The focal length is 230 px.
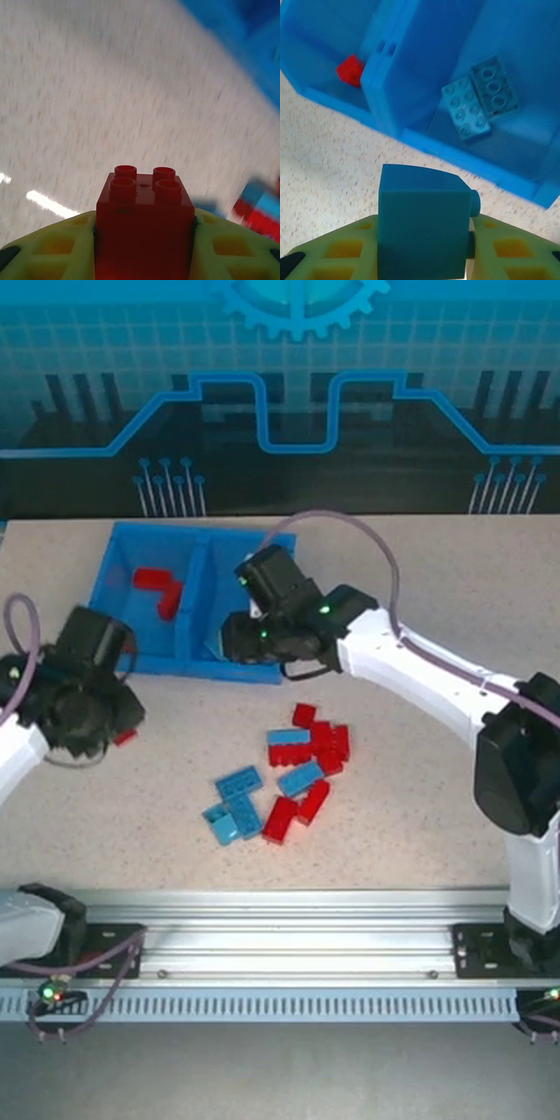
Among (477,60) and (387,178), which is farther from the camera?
(477,60)

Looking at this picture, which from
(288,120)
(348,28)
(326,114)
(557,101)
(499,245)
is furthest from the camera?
(288,120)

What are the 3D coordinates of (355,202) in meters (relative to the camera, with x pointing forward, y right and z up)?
(0.299, -0.085, -0.082)

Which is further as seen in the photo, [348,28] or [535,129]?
[348,28]

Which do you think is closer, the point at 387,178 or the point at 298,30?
the point at 387,178

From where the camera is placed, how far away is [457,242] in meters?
0.069

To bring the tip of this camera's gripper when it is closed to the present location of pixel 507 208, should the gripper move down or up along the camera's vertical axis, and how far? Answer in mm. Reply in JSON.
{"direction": "down", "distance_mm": 34}

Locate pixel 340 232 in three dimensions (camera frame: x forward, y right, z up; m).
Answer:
(0.073, -0.026, -0.030)

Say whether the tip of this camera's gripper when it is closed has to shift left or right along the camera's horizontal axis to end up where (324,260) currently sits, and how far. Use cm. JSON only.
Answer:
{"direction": "left", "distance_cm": 2.7}

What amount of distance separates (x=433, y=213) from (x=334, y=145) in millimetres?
290

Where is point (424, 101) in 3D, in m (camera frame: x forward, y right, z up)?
(0.240, 0.005, 0.040)

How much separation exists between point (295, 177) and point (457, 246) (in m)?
0.347

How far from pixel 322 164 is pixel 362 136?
0.078 metres

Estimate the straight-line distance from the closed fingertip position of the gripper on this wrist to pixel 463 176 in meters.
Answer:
0.164

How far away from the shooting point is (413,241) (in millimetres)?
68

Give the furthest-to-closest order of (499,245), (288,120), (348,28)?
(288,120), (348,28), (499,245)

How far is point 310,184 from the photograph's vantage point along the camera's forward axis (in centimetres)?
33.5

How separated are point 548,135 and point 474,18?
0.156 meters

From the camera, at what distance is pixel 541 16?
0.791 ft

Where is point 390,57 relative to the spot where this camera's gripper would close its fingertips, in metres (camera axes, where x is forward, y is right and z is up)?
(0.083, -0.025, 0.099)

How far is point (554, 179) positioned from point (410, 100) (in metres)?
0.136

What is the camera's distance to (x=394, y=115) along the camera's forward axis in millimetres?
203

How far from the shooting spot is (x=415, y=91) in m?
0.217

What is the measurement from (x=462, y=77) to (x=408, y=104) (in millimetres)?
87

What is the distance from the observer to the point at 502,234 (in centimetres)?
7.2

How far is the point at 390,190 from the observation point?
2.57 inches

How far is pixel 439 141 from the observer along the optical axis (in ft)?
0.695
